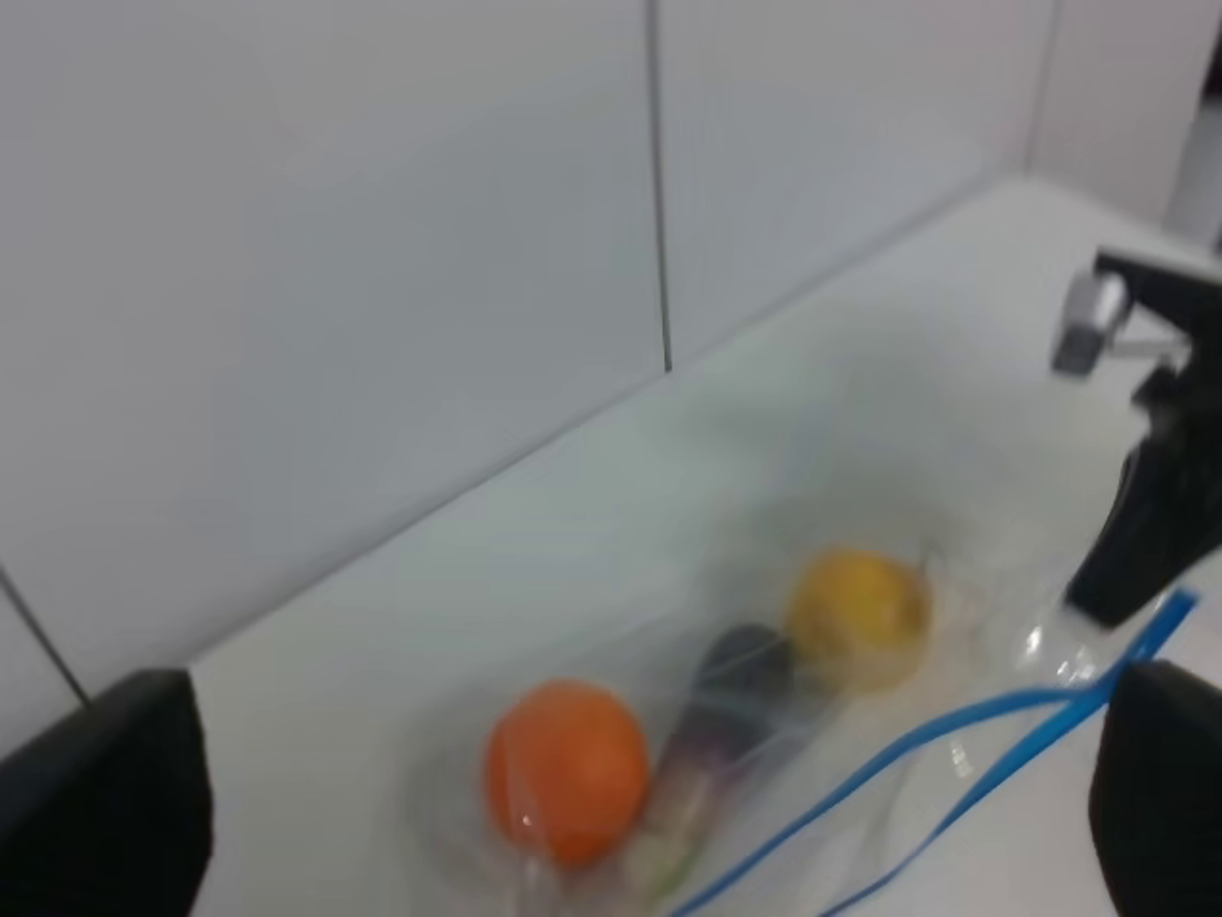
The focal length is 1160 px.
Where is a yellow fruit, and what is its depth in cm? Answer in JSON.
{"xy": [860, 616], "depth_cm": 61.3}
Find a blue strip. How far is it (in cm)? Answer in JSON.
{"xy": [1079, 702], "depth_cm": 57.4}
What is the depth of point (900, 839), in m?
0.548
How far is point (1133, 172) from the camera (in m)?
1.103
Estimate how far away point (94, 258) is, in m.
0.530
